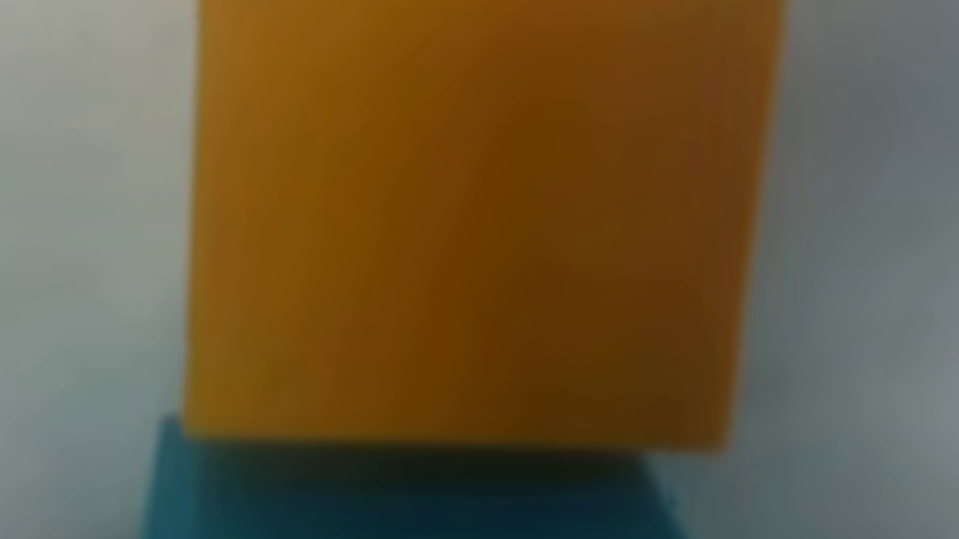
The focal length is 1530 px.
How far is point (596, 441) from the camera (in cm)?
11.9
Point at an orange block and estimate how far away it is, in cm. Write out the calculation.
Pixel: (487, 97)
Endpoints: (197, 147), (756, 177)
Size in pixels = sqrt((756 - 197)^2 + (177 - 147)^2) = 560 px
Physical size ≈ 4.2 cm
Distance from the camera = focal length * physical size / size in pixels = 1530 * 4.2 / 560 = 11.5 cm
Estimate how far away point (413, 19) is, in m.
0.111
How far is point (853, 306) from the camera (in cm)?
16.0
